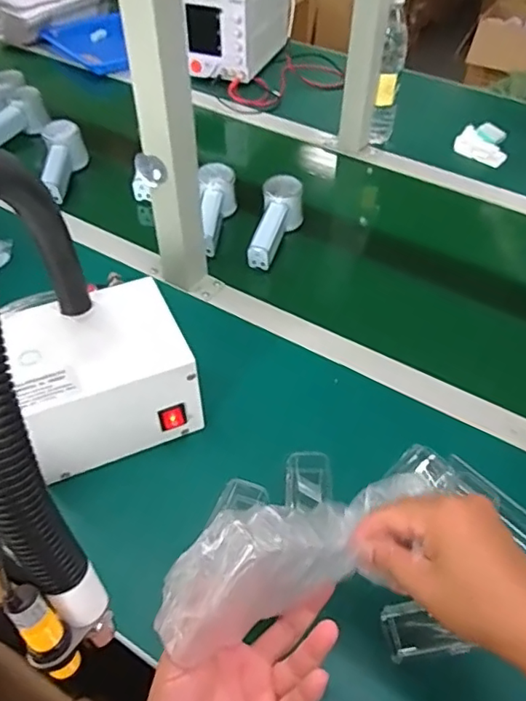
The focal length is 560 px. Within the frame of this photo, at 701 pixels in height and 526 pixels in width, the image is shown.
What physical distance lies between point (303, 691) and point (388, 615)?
110mm

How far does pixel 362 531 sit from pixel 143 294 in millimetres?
315

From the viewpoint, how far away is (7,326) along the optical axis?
50.9cm

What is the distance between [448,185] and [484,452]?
0.61 metres

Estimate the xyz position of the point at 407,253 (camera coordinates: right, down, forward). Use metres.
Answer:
(0.306, -0.204, 1.183)

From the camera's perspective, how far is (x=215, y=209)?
0.80 metres

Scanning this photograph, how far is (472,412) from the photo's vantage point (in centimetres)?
58.3

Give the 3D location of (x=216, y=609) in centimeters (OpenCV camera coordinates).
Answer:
(-2.9, 16.3, 34.2)

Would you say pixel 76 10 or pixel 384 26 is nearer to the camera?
pixel 384 26

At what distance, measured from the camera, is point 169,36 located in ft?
1.72

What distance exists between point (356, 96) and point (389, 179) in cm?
20.9

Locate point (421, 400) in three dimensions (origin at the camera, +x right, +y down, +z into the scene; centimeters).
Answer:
(17.7, 5.6, 61.0)

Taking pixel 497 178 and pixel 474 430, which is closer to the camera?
pixel 474 430

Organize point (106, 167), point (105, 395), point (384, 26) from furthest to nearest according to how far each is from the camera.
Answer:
point (106, 167)
point (384, 26)
point (105, 395)

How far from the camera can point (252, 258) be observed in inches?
29.08

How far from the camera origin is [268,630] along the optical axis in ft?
1.30

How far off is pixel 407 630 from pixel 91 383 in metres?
0.32

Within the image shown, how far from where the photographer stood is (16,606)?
27.4cm

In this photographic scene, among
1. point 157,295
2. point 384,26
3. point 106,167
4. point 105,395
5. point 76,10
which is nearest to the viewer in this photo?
point 105,395

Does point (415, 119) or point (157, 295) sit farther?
point (415, 119)

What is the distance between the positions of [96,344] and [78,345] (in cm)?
1.6

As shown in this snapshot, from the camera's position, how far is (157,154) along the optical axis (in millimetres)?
594

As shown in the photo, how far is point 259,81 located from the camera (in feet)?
3.90
